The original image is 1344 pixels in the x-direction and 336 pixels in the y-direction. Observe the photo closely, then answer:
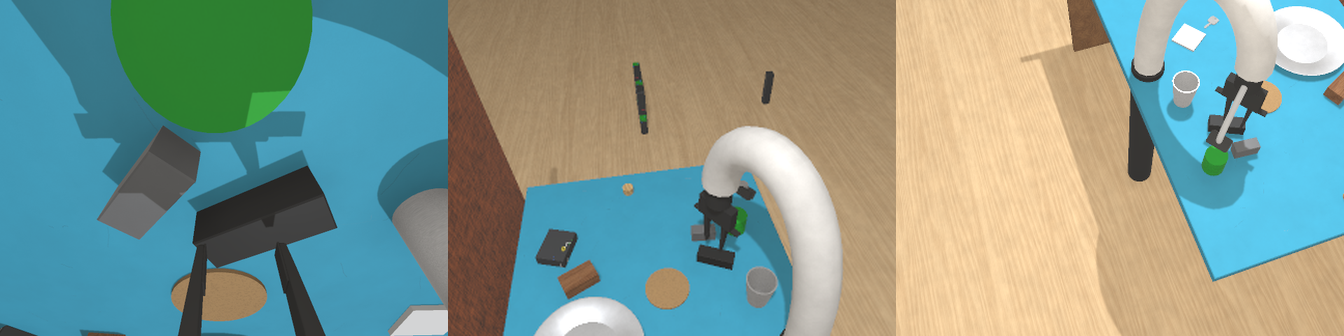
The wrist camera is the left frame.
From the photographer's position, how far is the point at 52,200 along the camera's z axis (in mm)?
167

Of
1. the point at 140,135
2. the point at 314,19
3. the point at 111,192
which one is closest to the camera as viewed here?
the point at 314,19

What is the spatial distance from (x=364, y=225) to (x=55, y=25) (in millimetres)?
243

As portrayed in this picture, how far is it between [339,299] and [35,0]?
347 mm

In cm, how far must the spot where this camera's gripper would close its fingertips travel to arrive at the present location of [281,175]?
5.9

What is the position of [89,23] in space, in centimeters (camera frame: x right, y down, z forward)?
(-6.4, -6.9, 10.6)

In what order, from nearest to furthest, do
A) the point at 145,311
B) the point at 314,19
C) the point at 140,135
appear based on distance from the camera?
the point at 314,19 → the point at 140,135 → the point at 145,311

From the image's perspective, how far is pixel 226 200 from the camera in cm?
16.5

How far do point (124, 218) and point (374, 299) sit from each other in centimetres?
28.6

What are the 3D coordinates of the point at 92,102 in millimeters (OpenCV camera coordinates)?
(-75, -37, 127)

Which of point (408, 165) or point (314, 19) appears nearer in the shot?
point (314, 19)

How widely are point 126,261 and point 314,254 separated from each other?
0.176 m

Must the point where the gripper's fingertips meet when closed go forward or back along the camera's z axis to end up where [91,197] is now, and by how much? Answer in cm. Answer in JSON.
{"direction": "forward", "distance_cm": 4.0}

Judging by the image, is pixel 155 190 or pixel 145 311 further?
pixel 145 311

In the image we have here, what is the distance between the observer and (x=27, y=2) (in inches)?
3.98

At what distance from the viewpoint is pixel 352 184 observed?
160 mm

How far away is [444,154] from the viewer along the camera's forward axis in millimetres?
147

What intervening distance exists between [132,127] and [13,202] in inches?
4.73

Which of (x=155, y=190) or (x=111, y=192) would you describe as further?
(x=111, y=192)

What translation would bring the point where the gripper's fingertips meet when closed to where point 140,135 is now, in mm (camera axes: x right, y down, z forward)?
(-62, -67, 12)

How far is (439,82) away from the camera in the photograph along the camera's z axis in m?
0.122

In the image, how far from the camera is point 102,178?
6.15 inches

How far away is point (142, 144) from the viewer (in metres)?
0.141

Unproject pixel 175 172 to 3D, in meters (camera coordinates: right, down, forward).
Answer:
(-0.025, 0.003, 0.113)

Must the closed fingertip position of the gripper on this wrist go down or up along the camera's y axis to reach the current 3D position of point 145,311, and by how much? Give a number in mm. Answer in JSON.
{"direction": "down", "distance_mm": 124}

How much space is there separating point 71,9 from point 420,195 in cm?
24.3

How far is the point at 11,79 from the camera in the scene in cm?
12.0
